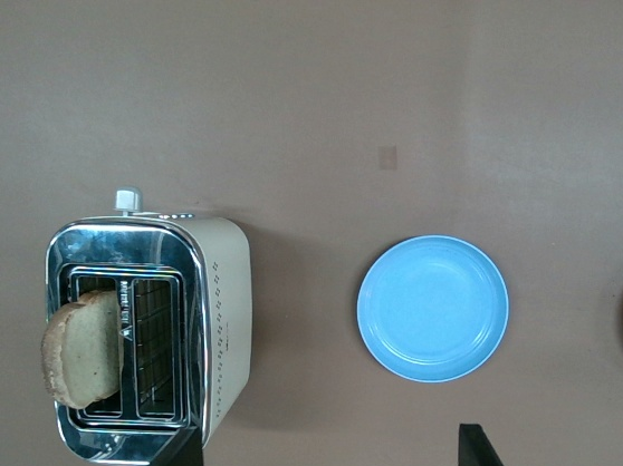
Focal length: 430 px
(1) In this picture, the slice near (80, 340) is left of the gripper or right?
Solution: left
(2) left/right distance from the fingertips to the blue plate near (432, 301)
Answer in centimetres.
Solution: right: 10.6
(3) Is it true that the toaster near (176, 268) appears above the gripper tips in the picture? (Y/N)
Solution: Y
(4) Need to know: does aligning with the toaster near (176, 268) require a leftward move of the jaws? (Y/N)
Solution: Y
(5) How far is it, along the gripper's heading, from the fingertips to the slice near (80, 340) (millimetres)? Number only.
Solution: 221
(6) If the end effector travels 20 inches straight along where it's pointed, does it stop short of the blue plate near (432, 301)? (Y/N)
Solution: N
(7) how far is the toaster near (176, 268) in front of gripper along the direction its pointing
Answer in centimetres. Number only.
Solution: 23.8
